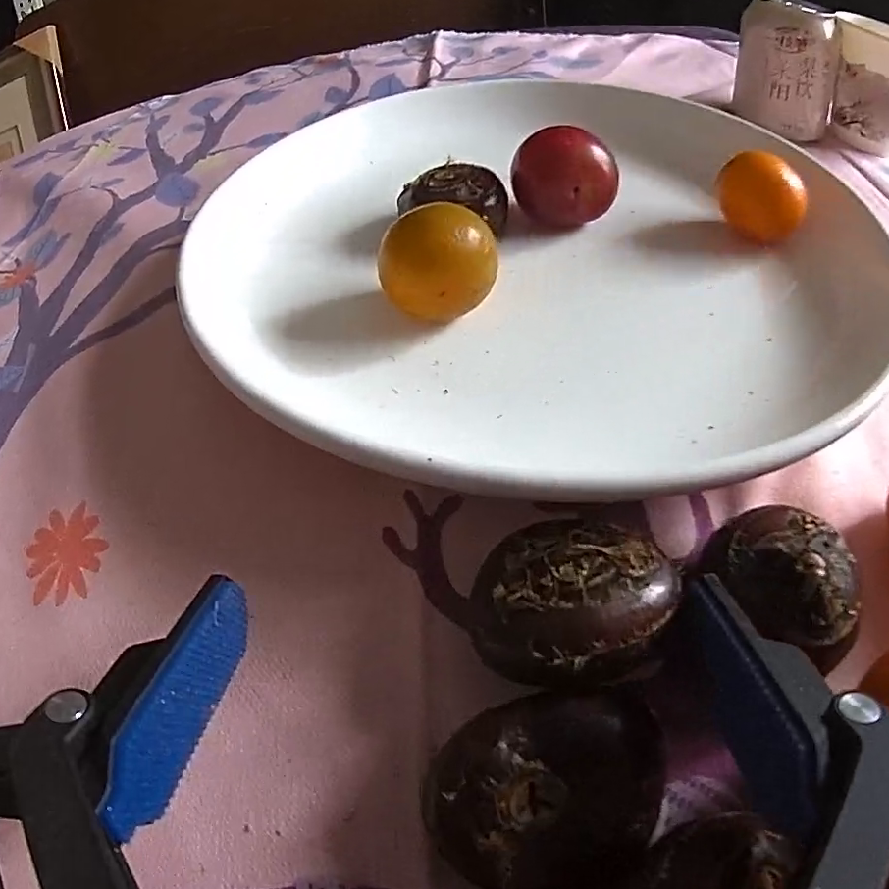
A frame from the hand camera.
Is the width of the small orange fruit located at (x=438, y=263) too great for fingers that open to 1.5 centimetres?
yes
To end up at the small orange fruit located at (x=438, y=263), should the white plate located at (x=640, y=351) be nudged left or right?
left
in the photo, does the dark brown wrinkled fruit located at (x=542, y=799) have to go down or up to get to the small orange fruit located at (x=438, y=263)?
up
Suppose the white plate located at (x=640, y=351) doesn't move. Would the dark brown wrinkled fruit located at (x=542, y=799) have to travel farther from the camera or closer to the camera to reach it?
farther
